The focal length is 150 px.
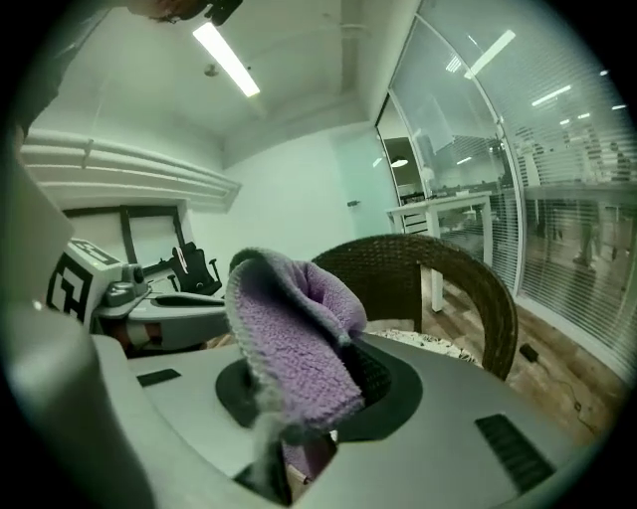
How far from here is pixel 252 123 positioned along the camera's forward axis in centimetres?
223.4

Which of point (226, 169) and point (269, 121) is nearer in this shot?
point (269, 121)

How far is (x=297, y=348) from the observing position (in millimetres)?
69

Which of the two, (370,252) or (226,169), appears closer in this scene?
(370,252)

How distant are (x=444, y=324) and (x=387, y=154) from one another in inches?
99.81

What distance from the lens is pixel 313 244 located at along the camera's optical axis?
8.423 ft

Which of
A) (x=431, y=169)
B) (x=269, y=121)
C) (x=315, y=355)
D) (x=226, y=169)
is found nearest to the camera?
(x=315, y=355)

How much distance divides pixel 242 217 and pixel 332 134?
2.21 metres

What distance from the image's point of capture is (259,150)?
234.5 cm

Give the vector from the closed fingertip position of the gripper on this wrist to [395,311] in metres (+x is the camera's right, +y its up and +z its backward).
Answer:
(0.226, -0.112, -0.290)

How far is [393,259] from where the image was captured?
39.9 centimetres

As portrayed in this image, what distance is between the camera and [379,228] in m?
2.38

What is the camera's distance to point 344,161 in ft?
7.31

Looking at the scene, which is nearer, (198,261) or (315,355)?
(315,355)

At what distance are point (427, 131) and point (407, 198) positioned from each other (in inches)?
51.12

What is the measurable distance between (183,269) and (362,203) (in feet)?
9.17

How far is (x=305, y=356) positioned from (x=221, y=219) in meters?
3.16

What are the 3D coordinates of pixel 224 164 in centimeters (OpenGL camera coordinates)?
(-195.0, 184.5, -247.6)

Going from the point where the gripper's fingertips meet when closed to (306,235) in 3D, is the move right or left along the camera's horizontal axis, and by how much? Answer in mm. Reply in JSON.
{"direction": "left", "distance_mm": 241}

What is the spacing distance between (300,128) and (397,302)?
3.03m

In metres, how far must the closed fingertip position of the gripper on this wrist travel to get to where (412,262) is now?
0.37

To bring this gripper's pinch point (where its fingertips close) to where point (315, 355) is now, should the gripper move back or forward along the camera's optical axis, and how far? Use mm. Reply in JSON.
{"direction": "back", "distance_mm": 38}

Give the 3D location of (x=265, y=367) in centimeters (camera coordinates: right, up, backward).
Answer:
(-2.5, -5.1, -5.6)

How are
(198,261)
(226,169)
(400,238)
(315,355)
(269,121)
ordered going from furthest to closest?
(226,169) > (269,121) > (198,261) > (400,238) > (315,355)

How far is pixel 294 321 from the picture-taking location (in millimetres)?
82

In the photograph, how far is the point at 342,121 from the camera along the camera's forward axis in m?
2.08

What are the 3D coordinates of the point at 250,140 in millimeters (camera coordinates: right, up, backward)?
(-1345, 2199, -2317)
